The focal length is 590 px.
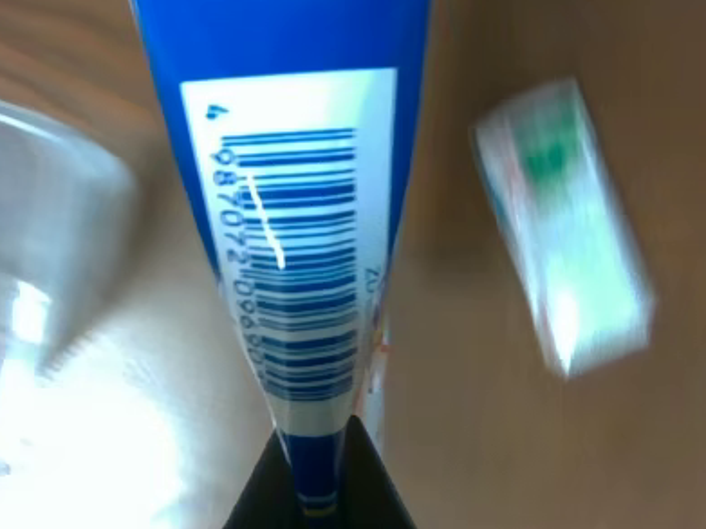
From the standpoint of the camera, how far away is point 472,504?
34.5 cm

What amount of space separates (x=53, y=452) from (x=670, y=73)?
39.6cm

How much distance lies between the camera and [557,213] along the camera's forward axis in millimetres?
292

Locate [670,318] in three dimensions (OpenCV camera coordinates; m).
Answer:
(0.177, 0.030, 0.339)

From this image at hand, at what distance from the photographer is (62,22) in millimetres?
288

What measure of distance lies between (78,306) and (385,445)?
0.186 m

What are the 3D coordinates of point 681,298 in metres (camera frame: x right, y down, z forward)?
(0.183, 0.019, 0.338)

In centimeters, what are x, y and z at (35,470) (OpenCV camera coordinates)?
(-17.8, 11.6, 31.9)

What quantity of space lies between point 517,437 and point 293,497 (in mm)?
300

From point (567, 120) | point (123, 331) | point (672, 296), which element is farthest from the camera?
point (672, 296)

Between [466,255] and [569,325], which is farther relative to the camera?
[466,255]

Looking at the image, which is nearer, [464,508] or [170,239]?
[170,239]

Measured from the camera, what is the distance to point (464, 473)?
34.2cm

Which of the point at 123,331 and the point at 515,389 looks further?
the point at 515,389

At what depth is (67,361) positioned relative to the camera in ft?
1.026

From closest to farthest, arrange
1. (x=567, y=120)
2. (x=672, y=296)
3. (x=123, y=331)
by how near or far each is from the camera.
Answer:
(x=567, y=120)
(x=123, y=331)
(x=672, y=296)

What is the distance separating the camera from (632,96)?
32.0 centimetres

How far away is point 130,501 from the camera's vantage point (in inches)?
12.87

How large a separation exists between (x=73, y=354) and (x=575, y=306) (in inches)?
10.46

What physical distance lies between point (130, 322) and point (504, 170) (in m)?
0.211

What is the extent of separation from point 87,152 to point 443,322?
0.212 metres

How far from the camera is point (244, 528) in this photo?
0.061 meters

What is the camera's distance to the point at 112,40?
0.292 metres
